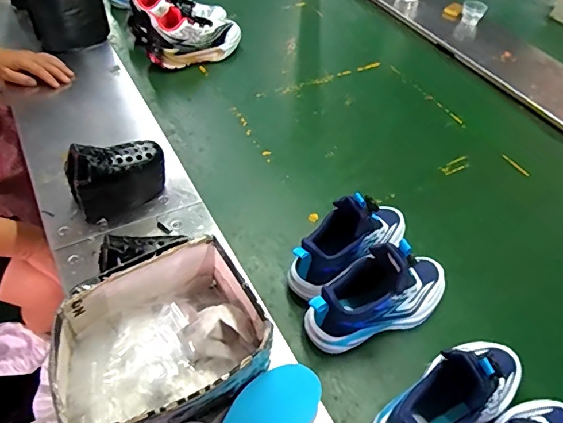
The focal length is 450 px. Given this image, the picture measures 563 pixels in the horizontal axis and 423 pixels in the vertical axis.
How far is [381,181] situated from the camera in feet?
2.823

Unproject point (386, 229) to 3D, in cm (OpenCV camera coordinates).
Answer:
(16.2, 2.8, 69.7)

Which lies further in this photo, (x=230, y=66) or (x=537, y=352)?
(x=230, y=66)

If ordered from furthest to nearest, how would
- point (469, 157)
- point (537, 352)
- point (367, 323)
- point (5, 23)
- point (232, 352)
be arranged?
1. point (5, 23)
2. point (469, 157)
3. point (537, 352)
4. point (367, 323)
5. point (232, 352)

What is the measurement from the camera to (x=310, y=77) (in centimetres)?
107.4

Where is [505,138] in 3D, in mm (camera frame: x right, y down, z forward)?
(475, -155, 957)

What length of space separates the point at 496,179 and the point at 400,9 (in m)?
0.744

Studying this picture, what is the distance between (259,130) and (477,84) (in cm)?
57.1

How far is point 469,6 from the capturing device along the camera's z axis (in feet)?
4.096

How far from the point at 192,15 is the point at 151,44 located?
4.57 inches

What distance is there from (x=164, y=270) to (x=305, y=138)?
0.486 metres

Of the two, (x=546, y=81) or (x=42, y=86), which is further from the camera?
(x=546, y=81)

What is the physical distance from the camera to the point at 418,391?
503 mm

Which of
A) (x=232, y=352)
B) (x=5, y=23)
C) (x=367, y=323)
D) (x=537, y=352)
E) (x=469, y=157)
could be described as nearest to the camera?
(x=232, y=352)

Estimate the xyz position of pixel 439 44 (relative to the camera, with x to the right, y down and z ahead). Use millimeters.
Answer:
(433, -458, 1242)

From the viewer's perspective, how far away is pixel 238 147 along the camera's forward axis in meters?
0.882

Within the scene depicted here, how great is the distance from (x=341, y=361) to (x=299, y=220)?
0.823ft

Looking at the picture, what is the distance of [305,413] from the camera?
51.6cm

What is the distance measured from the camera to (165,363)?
484 millimetres

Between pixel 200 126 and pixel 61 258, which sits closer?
pixel 61 258

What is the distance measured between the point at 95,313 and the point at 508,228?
2.271 feet

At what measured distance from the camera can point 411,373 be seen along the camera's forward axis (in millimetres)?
597

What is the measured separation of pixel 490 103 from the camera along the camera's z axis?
1.042 m
